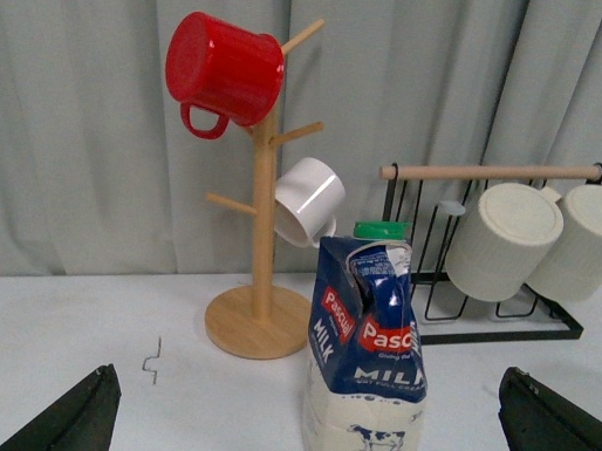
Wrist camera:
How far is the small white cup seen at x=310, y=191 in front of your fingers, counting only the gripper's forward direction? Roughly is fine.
36 centimeters
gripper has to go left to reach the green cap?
no
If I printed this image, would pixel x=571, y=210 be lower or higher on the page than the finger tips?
higher
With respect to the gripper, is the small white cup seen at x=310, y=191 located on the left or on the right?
right
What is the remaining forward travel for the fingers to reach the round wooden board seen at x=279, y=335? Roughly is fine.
31 centimeters
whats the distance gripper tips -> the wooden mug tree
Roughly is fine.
41 centimeters
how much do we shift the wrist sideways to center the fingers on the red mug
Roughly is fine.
left by 3 centimeters
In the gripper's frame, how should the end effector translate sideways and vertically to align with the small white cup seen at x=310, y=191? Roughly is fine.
right by 4 centimeters and down by 9 centimeters
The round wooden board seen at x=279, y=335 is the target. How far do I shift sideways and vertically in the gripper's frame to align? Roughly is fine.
right by 1 centimeter, down by 23 centimeters
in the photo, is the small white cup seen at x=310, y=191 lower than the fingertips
no
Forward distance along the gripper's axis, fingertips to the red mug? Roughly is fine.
29 centimeters
